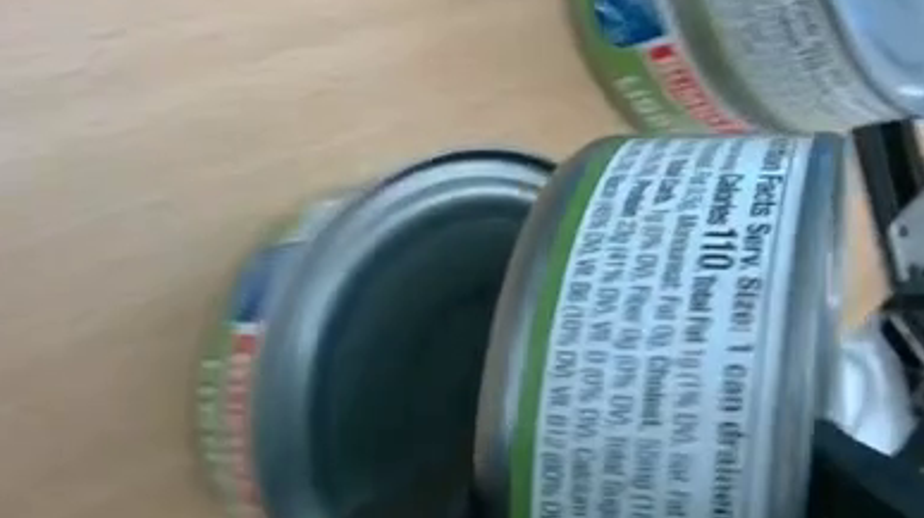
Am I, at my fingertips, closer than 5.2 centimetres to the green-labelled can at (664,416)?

yes

